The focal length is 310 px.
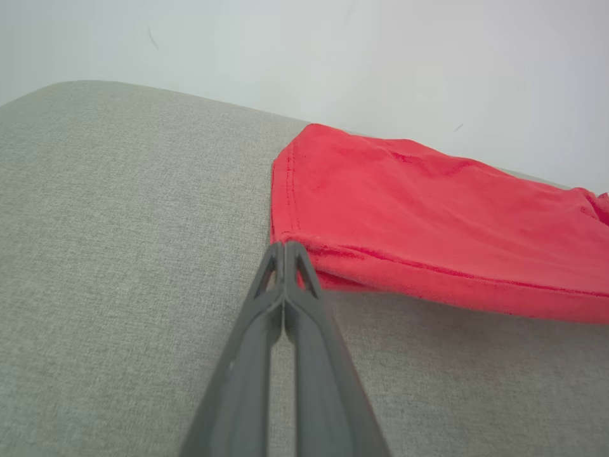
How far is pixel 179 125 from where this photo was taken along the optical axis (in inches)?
11.76

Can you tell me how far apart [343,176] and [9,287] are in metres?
0.222

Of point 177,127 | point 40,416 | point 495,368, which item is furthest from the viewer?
point 177,127

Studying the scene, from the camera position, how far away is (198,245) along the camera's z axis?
0.187 metres

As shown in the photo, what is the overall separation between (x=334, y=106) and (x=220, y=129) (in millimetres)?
307

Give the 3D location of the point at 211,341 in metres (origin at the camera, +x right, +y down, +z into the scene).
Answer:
(-0.047, 0.057, 0.152)

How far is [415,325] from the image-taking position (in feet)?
0.620

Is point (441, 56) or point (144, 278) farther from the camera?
point (441, 56)

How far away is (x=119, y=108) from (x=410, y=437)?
14.52 inches

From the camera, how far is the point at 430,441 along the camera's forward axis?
15.1 centimetres

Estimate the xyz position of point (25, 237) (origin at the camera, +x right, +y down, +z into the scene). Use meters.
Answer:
(-0.164, 0.005, 0.164)

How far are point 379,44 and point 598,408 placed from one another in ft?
1.675

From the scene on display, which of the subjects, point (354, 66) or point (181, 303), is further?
point (354, 66)

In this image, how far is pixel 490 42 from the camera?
0.496 m

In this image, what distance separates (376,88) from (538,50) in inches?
10.35

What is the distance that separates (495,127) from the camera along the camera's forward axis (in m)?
0.588

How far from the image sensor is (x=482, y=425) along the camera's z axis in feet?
0.531

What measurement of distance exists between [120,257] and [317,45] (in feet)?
1.535

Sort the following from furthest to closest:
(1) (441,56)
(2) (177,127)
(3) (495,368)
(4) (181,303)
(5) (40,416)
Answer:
(1) (441,56) > (2) (177,127) > (3) (495,368) > (4) (181,303) > (5) (40,416)

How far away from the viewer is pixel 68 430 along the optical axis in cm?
11.4

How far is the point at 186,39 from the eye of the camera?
1.567 feet

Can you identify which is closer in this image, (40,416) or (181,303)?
(40,416)

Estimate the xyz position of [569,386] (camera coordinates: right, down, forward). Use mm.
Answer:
(158, 95, 191)
